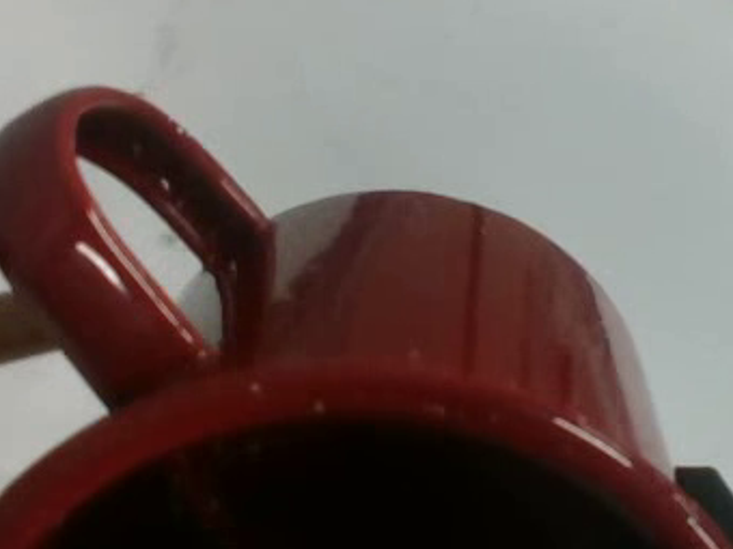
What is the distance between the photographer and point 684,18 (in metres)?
0.637

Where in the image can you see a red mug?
(436, 416)

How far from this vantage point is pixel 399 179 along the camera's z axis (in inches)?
22.00

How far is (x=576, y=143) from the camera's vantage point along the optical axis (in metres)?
0.587

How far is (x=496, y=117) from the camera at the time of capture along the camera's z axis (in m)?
0.586

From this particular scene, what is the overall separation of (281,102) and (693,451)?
0.748ft

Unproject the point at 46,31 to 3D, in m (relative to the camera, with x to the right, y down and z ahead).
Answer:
(-0.131, -0.101, 0.557)

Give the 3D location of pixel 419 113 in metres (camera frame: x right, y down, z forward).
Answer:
(0.023, -0.072, 0.577)

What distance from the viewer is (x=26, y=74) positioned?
54.6 centimetres

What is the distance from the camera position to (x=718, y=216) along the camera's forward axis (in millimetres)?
585

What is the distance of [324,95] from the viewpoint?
0.571m

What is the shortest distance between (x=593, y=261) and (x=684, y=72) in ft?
0.406

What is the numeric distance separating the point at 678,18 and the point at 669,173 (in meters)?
0.094

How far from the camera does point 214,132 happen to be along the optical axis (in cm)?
55.1

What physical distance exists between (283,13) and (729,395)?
0.845 ft
